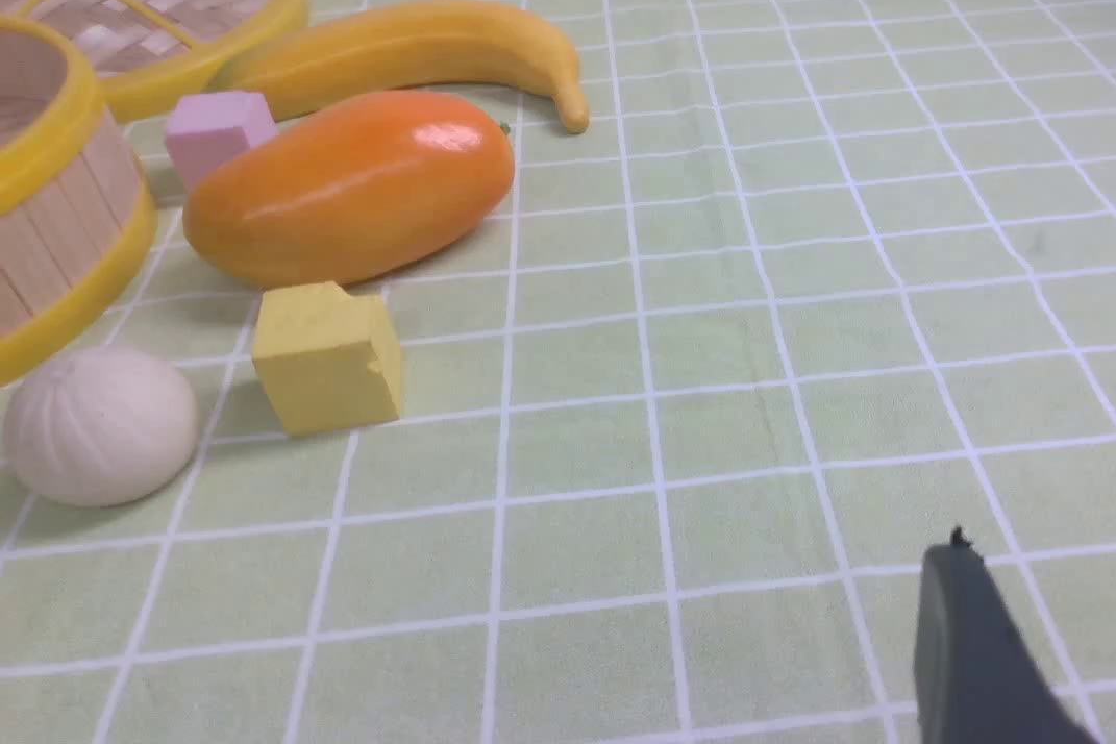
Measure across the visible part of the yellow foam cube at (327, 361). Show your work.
True size ≈ 4.8 cm
Edges: (314, 284), (340, 429)
Size in pixels = √((340 − 314)² + (429 − 284)²) = 147 px
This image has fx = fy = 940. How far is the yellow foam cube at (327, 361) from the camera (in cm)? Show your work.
Depth = focal length × true size ÷ size in pixels = 940 × 4.8 ÷ 147 = 30.7 cm
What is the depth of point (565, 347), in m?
0.336
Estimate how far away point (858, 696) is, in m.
0.236
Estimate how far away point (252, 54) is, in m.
0.462
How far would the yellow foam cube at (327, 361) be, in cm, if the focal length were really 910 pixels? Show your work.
Depth = focal length × true size ÷ size in pixels = 910 × 4.8 ÷ 147 = 29.7 cm
